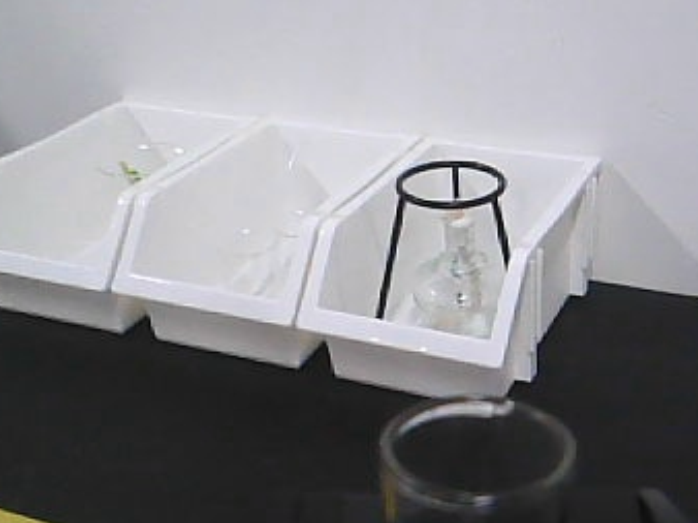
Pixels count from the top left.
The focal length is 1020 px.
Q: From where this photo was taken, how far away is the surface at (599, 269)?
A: 854 mm
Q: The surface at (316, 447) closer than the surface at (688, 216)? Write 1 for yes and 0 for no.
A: 1
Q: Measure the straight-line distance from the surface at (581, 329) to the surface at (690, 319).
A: 89 mm
